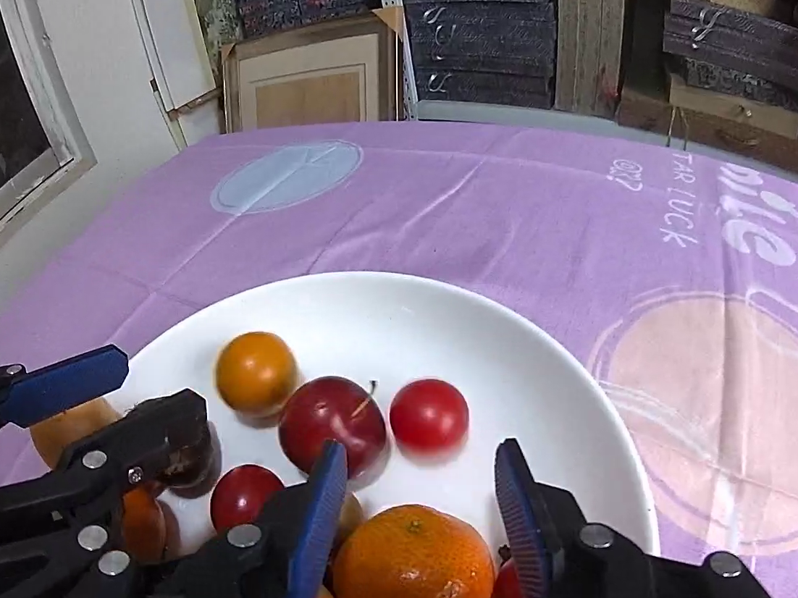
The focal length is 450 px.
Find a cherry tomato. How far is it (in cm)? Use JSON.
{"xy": [430, 416], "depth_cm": 16.5}
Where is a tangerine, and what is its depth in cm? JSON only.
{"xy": [413, 579], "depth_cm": 10.6}
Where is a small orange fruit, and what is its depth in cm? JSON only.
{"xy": [256, 373], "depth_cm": 18.6}
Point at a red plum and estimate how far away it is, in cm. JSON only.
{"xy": [334, 427], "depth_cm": 15.6}
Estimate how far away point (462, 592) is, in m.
0.105
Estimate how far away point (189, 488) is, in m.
0.183
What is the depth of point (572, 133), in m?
0.397
